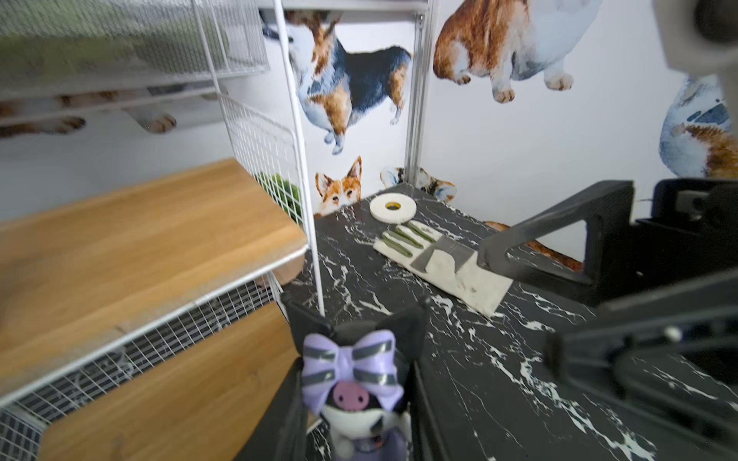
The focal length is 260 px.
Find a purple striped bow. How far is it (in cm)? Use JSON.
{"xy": [362, 363], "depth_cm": 7.2}
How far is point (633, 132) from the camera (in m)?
0.414
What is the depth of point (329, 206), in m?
0.686
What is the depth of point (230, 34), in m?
0.330
